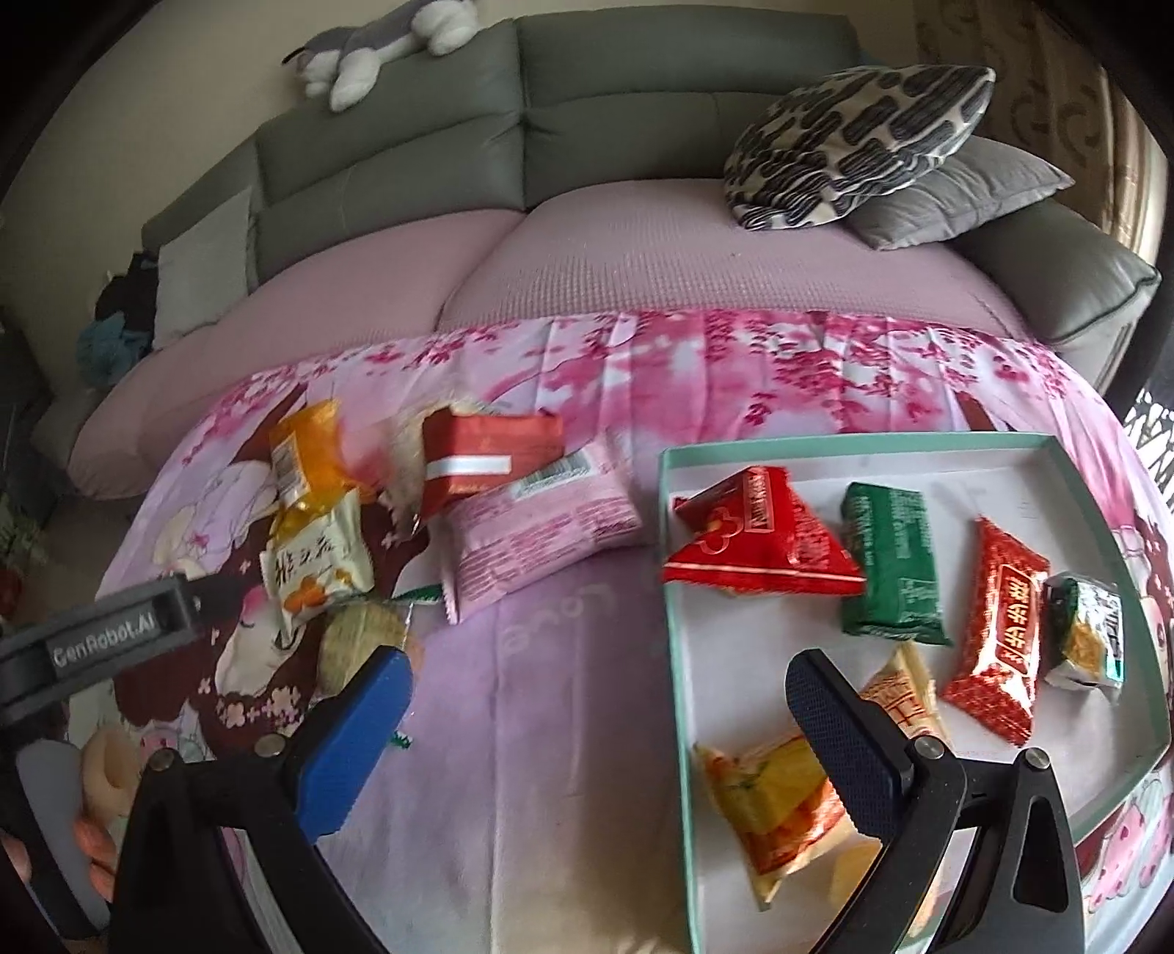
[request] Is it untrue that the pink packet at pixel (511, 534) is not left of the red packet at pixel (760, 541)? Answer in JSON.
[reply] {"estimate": "yes"}
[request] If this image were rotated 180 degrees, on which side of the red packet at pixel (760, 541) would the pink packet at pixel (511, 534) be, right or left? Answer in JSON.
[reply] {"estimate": "right"}
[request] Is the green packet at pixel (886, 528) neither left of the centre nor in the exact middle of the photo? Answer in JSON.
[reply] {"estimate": "yes"}
